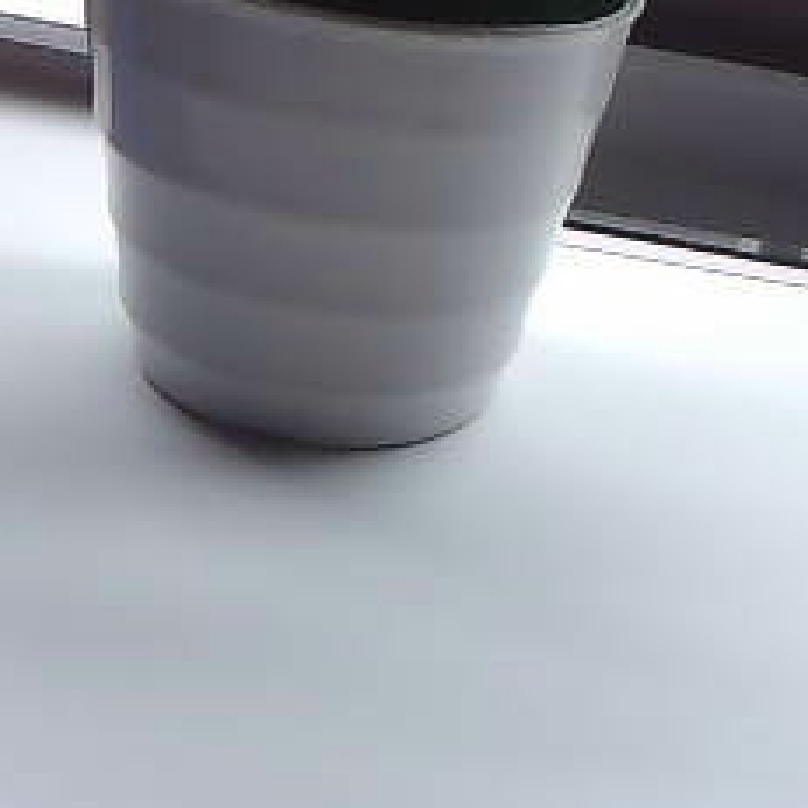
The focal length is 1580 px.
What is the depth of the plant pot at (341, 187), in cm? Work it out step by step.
Actual size ≈ 12.5 cm
Edge pixels: (104, 141), (564, 215)
Apparent size = √((564 - 104)² + (215 - 141)²) = 466 px
Depth = focal length · actual size / apparent size = 1580 · 12.5 / 466 = 42.4 cm
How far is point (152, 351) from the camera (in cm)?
45.2
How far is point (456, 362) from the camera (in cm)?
44.9
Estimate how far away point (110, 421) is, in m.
0.445
